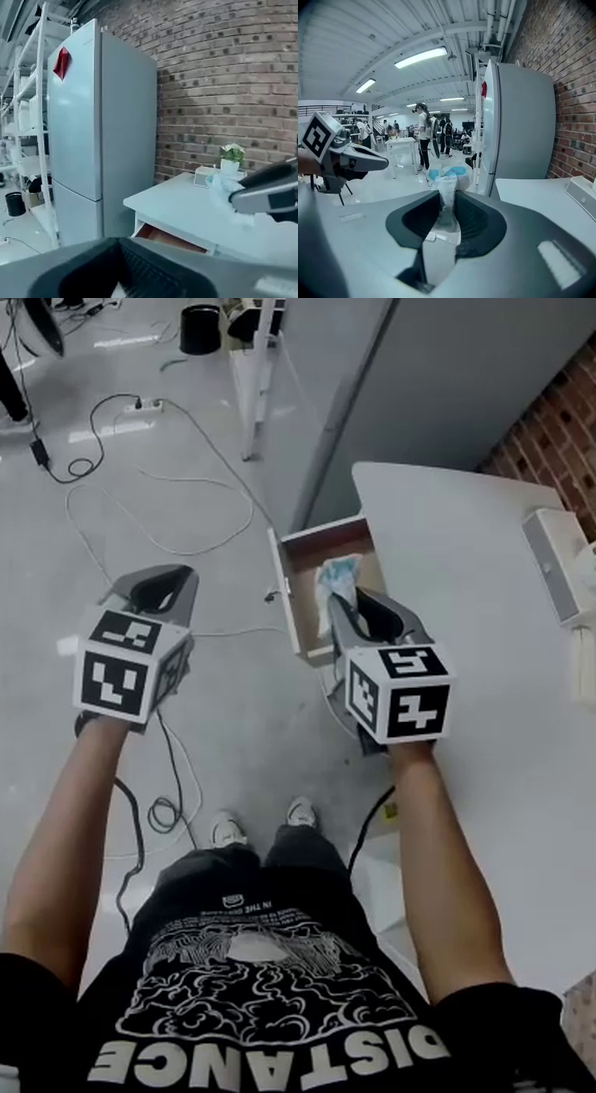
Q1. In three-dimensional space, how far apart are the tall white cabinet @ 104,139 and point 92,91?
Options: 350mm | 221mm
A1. 221mm

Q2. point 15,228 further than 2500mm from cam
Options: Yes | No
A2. No

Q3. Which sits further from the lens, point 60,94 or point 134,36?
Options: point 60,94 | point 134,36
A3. point 134,36

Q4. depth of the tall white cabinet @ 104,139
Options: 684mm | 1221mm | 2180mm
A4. 684mm

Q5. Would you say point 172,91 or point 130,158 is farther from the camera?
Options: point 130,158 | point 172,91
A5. point 172,91

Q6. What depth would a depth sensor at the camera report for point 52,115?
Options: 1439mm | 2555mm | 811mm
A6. 811mm

